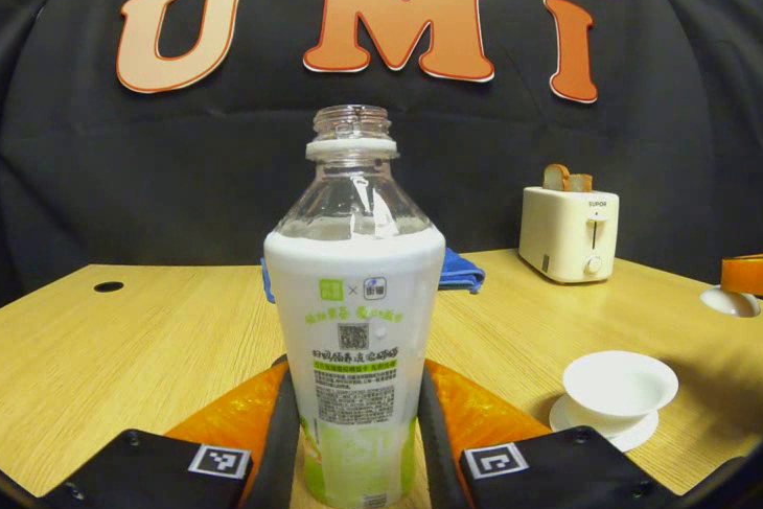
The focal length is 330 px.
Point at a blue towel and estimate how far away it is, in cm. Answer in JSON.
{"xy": [464, 275], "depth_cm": 52.0}
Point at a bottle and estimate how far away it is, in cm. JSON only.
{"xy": [352, 247], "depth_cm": 8.6}
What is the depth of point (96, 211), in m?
0.560
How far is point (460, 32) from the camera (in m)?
0.583
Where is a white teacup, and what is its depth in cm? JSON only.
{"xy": [608, 390], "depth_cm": 14.2}
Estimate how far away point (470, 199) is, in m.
0.670
